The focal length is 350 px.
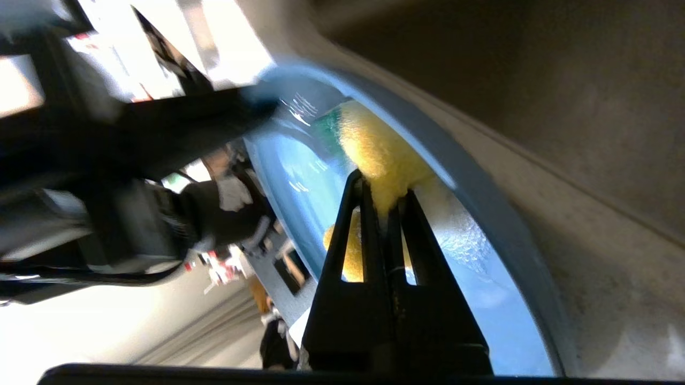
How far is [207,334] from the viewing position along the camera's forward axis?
150.23 inches

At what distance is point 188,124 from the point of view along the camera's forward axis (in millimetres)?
159

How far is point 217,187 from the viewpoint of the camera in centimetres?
38.0

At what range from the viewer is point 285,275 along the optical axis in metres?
0.43

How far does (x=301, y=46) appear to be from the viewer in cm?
16.1

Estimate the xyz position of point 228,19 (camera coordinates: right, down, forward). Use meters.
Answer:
(-0.076, -0.113, 0.223)

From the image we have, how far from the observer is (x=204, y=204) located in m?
0.36

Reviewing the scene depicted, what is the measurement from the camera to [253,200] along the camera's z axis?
0.39 m

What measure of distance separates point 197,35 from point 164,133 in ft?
0.62

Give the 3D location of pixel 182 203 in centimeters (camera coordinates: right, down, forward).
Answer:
(-16.9, 1.1, 35.7)

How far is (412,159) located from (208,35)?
0.24m

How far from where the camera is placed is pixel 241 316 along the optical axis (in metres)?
3.94

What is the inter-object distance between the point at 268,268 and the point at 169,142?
315 millimetres

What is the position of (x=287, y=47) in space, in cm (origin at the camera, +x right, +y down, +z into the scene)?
(-2.8, -7.1, 16.8)

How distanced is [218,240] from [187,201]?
0.173ft

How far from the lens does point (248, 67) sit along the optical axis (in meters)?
0.23
